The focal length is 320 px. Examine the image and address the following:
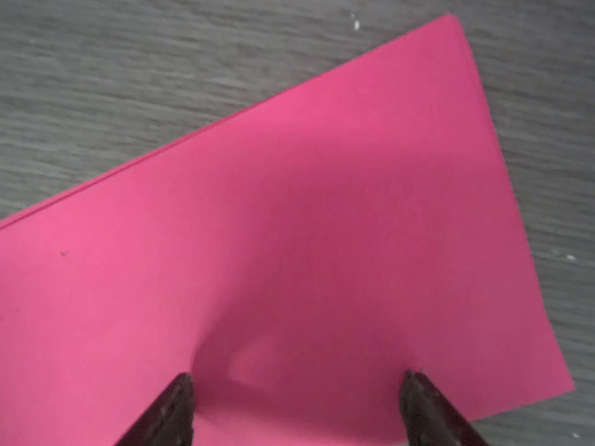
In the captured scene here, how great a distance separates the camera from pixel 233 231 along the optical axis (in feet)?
0.299

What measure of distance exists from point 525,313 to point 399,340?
3.6cm

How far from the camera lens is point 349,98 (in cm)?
8.3

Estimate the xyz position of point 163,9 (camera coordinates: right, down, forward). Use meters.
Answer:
(-0.036, -0.053, 0.083)

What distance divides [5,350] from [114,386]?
35 mm

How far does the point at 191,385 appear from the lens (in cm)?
9.4

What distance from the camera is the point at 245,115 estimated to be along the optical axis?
0.086 m

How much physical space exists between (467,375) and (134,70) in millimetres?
124

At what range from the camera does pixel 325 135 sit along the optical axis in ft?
0.279

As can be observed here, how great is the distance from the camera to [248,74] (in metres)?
0.085

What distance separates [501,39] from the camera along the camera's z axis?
0.257ft

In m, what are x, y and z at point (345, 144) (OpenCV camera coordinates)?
(0.013, -0.020, 0.085)

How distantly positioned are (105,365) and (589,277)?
0.144 meters

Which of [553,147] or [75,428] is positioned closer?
[553,147]

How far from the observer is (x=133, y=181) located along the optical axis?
9.1cm

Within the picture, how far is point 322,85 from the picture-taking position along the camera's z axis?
0.083 m

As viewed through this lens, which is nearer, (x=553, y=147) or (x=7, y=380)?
(x=553, y=147)

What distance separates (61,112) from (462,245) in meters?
0.118

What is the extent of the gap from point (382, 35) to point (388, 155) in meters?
0.029

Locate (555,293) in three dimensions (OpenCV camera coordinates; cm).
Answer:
(7.3, 1.9, 8.8)

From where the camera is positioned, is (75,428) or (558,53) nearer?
(558,53)
